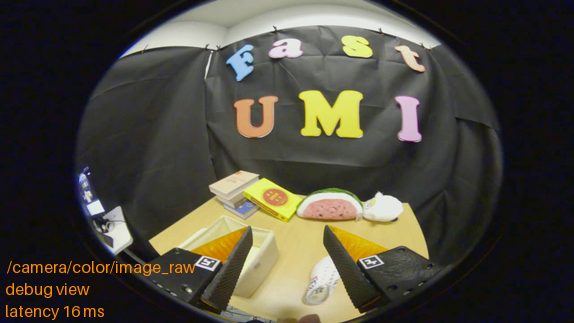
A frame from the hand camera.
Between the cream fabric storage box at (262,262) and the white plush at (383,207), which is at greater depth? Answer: The white plush
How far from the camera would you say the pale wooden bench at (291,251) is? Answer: 422 mm
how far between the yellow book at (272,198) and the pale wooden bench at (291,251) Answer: 302 mm
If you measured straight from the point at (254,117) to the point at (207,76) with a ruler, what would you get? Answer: 693 mm
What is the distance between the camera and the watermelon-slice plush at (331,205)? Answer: 554 mm
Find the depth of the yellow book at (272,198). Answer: 658 mm
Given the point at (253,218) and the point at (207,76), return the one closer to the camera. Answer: The point at (253,218)
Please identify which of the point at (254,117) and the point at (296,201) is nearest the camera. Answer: The point at (296,201)
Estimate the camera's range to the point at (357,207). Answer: 545 mm
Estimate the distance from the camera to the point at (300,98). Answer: 778 mm
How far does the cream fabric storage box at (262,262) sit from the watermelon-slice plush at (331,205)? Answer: 373 mm
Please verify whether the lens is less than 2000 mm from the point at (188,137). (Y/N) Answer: Y
